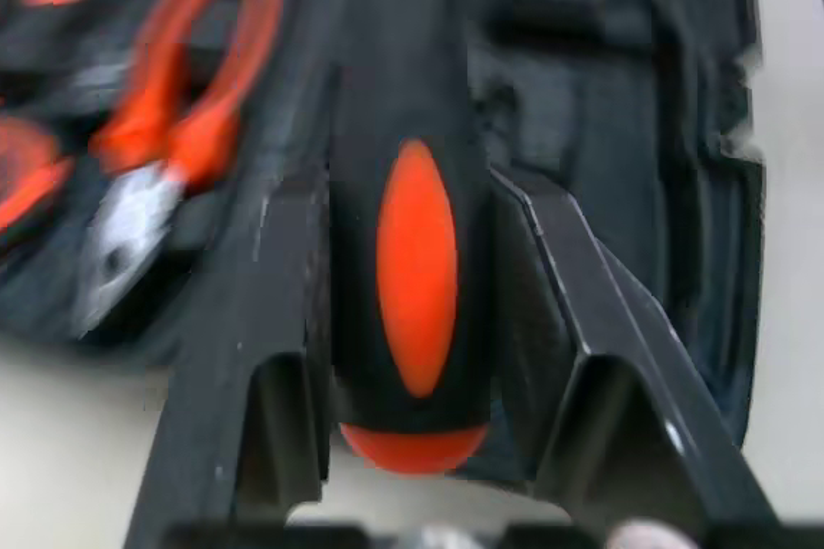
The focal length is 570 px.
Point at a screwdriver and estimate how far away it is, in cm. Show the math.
Position in the image: (409, 168)
Edge pixels: (331, 167), (484, 165)
Size in the image = sqrt((484 - 331)**2 + (167 - 165)**2) = 153 px
True size ~ 2.2 cm
Depth = focal length * true size / size in the image = 570 * 2.2 / 153 = 8.2 cm
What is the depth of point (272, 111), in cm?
21.2
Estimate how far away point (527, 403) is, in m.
0.065
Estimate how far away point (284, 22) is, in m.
0.235
